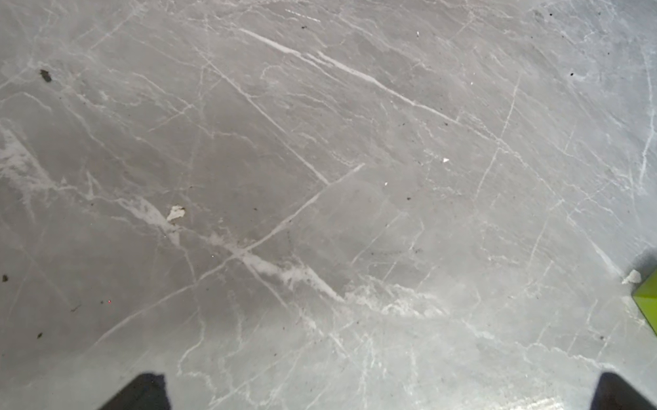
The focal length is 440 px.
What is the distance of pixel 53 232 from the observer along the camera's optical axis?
0.21 m

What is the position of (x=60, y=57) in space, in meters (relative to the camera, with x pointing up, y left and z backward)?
(0.065, 0.122, -0.215)

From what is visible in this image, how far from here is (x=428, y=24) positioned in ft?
0.79

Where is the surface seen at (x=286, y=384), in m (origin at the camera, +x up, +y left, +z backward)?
(-0.073, 0.017, -0.213)

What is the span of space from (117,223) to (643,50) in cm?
32.0

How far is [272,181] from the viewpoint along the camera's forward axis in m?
0.22

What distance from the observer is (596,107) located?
0.25 metres

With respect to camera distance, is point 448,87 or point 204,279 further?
point 448,87

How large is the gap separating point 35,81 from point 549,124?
0.867ft

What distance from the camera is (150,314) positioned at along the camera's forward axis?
8.24 inches

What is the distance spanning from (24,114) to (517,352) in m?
0.26

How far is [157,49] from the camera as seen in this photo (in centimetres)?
22.1

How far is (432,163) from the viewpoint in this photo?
0.23 m

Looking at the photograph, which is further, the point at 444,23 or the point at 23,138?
the point at 444,23

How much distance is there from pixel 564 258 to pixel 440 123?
0.324 feet

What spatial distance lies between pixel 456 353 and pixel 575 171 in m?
0.12

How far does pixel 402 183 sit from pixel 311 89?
66 millimetres

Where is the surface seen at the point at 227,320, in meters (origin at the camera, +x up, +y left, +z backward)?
(-0.047, 0.043, -0.213)

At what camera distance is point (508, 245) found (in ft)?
0.77

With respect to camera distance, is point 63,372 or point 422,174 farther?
point 422,174

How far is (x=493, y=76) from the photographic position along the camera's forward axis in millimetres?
243
